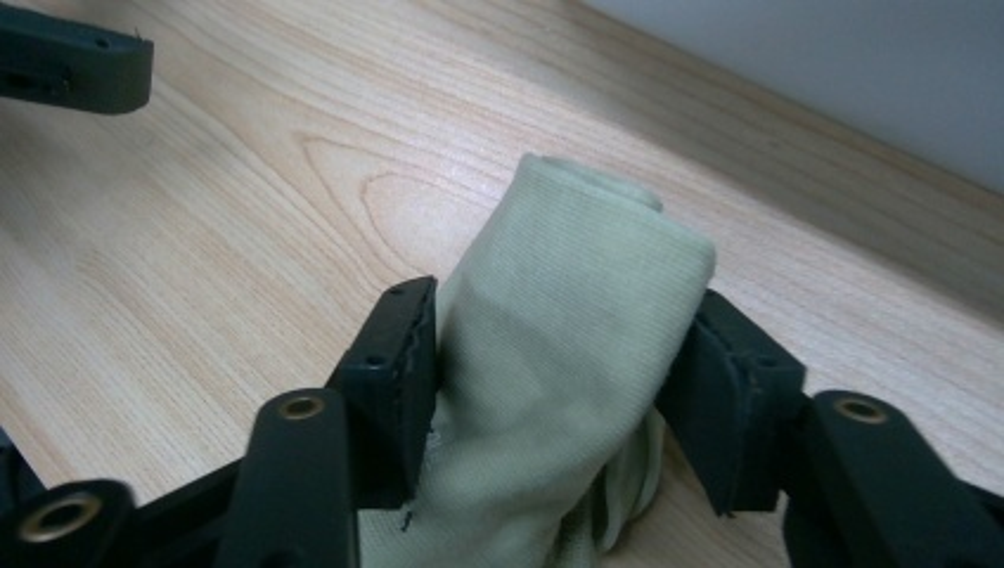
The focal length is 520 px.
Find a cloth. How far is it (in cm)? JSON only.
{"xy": [574, 289], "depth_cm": 8.0}
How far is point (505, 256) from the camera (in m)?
0.087
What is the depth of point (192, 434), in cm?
14.3
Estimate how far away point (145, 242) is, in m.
0.165
